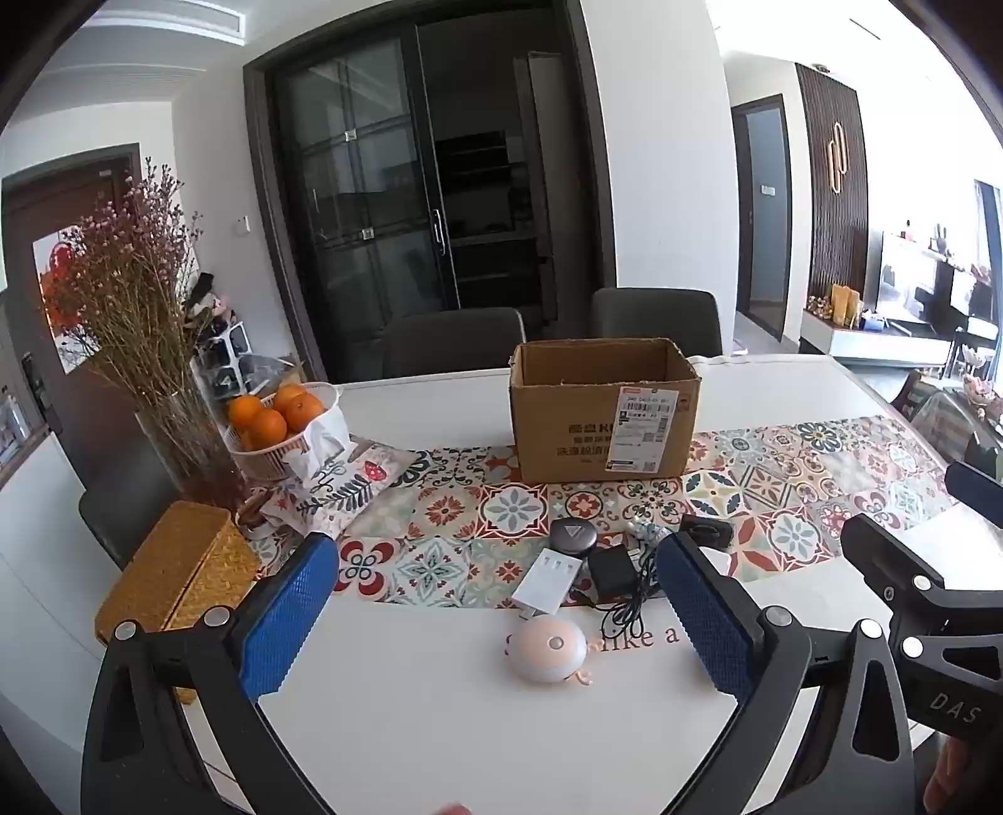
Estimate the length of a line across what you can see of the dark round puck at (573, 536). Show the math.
Actual span ≈ 5.6 cm
Opposite edges: (549, 530), (596, 542)
Span in pixels = √((596 - 549)² + (542 - 530)²) = 49 px
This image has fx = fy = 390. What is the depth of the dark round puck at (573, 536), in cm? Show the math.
Depth = focal length × actual span / span in pixels = 390 × 5.6 / 49 = 44.6 cm
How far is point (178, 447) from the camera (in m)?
0.429
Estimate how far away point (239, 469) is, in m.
0.552
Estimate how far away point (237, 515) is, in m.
0.509
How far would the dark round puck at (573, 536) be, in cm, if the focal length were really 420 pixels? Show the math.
Depth = focal length × actual span / span in pixels = 420 × 5.6 / 49 = 48.0 cm
